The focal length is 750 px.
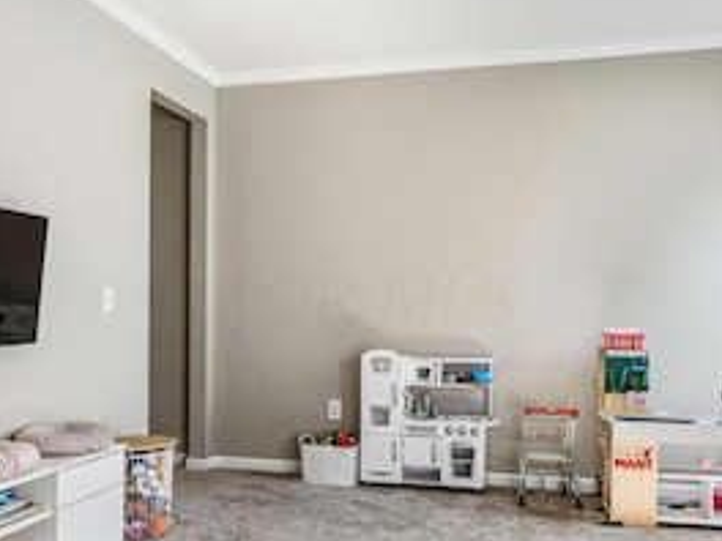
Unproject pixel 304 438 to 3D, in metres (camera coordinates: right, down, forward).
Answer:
(-0.35, 1.03, 4.55)

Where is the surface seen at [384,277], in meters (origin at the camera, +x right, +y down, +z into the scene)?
(0.14, 0.05, 4.70)

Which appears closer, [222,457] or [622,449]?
[622,449]

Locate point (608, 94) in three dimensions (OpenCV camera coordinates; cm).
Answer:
(142, -101, 444)

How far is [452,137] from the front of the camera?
15.2 feet

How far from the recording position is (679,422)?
3829mm

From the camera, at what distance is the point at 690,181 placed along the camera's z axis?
4.31 m

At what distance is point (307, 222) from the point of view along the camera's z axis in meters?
4.82

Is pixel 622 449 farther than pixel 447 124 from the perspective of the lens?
No

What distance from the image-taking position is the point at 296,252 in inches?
190

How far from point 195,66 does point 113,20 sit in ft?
2.92

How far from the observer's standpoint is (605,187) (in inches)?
174

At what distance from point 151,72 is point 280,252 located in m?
1.35

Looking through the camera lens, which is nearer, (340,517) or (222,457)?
(340,517)

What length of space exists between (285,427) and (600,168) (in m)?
2.48

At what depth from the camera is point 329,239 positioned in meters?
4.79

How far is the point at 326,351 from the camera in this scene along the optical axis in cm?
475

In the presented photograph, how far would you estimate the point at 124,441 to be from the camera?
3.54m

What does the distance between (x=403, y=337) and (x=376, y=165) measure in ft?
3.57

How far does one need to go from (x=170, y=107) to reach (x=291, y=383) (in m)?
1.85

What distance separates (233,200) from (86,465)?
236 cm
